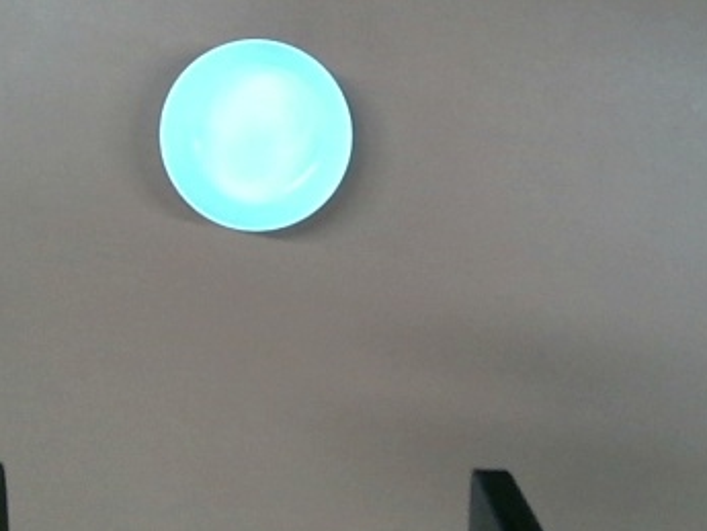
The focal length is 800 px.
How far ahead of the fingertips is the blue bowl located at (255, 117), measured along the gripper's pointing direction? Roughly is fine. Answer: about 38 centimetres
